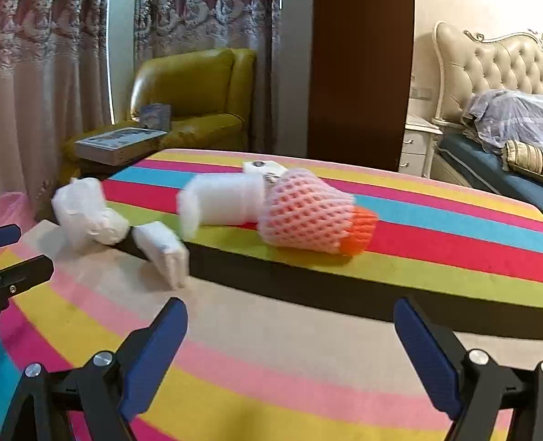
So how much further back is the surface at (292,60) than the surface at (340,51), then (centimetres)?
75.8
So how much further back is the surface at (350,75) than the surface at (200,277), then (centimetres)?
39.6
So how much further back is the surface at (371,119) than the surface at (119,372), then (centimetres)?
61.9
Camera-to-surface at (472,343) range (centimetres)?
15.9
